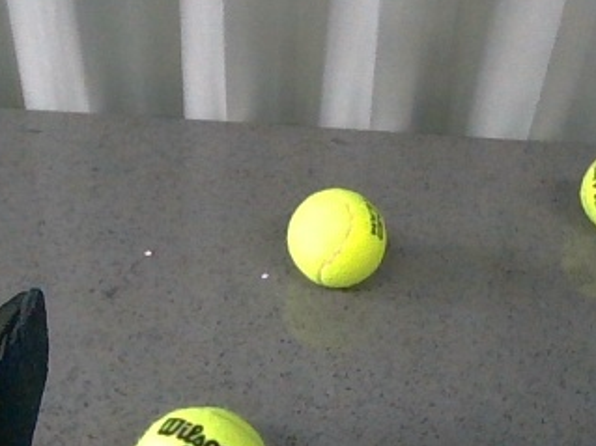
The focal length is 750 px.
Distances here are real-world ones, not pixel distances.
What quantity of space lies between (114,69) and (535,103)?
0.402m

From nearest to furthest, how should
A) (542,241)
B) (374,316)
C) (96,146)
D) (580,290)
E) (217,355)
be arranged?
(217,355), (374,316), (580,290), (542,241), (96,146)

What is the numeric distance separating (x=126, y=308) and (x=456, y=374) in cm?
21.7

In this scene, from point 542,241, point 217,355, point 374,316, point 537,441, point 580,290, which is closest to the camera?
point 537,441

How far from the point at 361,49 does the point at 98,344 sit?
0.355 m

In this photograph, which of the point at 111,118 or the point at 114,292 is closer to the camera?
the point at 114,292

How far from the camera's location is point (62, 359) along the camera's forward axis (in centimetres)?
45.9

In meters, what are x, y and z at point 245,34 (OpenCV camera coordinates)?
(-0.048, -0.171, 0.666)

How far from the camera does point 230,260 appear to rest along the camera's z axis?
21.59 inches

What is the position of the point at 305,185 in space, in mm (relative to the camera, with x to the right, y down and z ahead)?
(6, -32, 635)

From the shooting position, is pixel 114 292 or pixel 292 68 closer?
pixel 114 292

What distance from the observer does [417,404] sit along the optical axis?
17.80 inches

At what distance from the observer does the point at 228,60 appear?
67.4 cm

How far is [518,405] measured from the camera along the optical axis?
1.492ft

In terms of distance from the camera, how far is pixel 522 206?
2.082ft

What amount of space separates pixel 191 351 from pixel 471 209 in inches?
10.84

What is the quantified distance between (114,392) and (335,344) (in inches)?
5.53

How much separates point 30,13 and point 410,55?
13.69 inches

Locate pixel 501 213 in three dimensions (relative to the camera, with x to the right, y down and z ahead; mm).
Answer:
(168, -8, 622)

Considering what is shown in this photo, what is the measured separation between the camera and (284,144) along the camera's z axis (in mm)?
690

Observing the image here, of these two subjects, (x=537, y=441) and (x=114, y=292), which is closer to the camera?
(x=537, y=441)

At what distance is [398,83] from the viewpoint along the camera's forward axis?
2.265 feet

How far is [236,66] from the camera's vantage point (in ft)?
2.231
